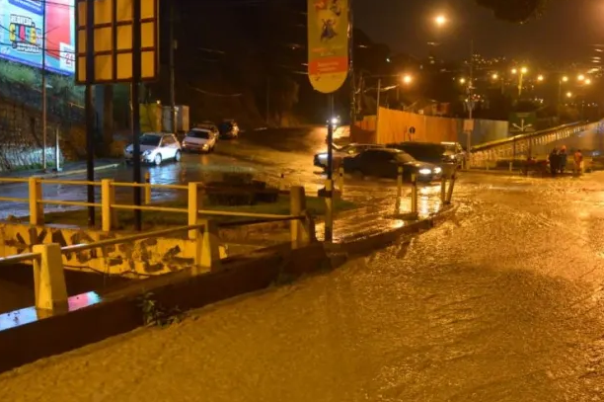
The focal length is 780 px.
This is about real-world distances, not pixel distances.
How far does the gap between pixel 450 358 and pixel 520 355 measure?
68 cm

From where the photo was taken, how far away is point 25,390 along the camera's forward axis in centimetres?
628

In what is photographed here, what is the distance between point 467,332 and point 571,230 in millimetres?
9251

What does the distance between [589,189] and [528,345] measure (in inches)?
917

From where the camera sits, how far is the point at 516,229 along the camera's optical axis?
16.5 meters

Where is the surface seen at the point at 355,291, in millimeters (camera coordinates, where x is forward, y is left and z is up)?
(10402, -719, -1213)

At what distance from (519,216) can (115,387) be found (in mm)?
14325

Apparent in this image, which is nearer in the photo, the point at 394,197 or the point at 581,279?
the point at 581,279

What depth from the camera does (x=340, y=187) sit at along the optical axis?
23.7 metres

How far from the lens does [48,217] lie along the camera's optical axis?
18.1 m

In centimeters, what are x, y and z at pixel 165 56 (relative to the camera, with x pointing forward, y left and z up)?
(6920, 1185, 1246)

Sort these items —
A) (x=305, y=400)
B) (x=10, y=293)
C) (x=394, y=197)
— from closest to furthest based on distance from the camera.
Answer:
1. (x=305, y=400)
2. (x=10, y=293)
3. (x=394, y=197)

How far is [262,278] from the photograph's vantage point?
10606 mm

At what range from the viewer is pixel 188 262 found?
43.3 feet

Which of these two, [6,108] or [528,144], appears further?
[528,144]

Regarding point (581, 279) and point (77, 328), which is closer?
point (77, 328)

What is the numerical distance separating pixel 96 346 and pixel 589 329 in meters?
5.11

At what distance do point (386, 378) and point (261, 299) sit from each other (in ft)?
11.2

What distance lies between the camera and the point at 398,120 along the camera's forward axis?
5392 centimetres

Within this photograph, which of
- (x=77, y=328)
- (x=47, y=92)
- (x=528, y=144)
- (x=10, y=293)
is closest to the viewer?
(x=77, y=328)

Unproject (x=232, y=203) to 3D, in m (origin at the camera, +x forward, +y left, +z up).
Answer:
(20.72, 1.83, -0.09)

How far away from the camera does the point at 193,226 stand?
371 inches

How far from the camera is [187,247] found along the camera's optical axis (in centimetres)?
1363
